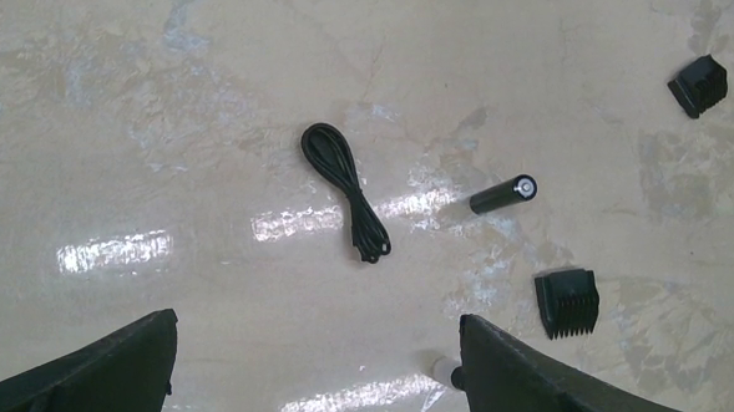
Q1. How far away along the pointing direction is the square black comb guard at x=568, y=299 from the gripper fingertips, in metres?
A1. Approximately 0.139 metres.

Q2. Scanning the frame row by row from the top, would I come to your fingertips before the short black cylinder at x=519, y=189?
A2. No.

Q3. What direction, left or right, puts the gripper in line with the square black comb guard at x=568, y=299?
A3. Right.

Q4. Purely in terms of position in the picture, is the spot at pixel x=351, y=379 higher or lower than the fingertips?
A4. Lower.

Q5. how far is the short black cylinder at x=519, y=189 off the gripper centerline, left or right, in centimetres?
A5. Right: 12.7 centimetres.

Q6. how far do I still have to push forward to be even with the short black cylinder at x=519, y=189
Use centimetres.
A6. Approximately 16.1 centimetres.

